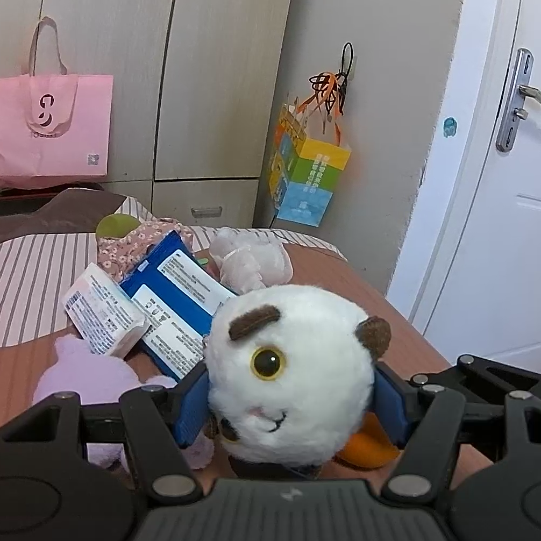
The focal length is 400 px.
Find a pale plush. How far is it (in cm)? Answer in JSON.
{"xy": [294, 418], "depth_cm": 12.2}
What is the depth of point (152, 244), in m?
0.29
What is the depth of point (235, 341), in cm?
12.3
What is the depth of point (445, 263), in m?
0.77
